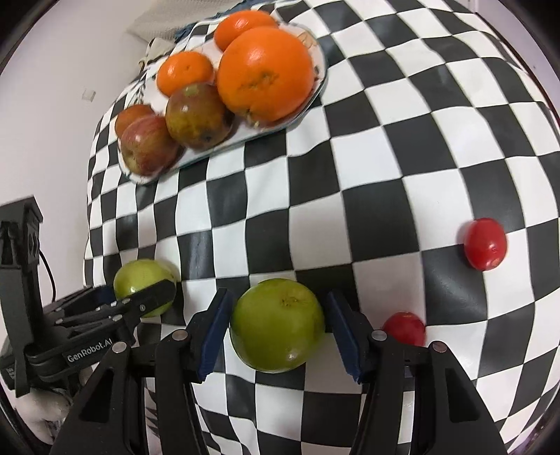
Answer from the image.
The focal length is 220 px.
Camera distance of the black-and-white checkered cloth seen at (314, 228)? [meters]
Approximately 0.134 m.
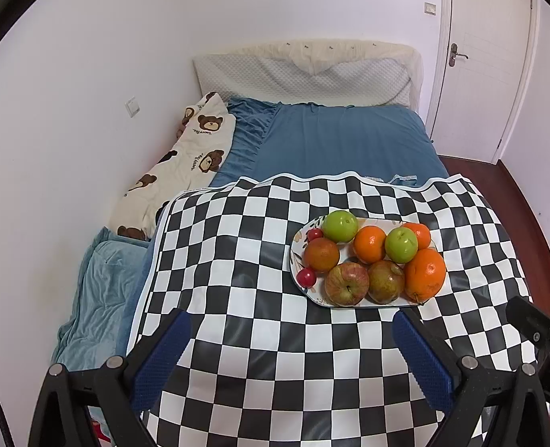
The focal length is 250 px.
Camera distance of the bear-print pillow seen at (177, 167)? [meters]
Approximately 1.106 m.
